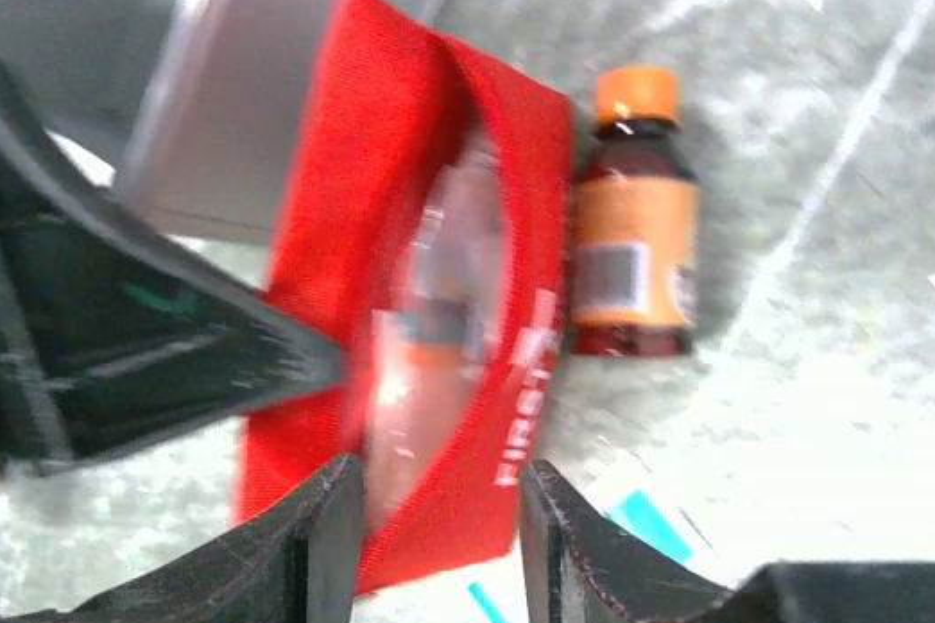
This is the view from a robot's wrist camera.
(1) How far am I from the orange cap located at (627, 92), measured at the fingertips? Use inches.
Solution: About 6.3 in
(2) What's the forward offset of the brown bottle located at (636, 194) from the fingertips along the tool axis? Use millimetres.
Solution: About 116 mm
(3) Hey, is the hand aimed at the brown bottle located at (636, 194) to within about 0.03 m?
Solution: No
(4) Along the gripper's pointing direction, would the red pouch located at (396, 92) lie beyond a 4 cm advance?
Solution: Yes
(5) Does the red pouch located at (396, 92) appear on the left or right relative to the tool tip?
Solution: Left
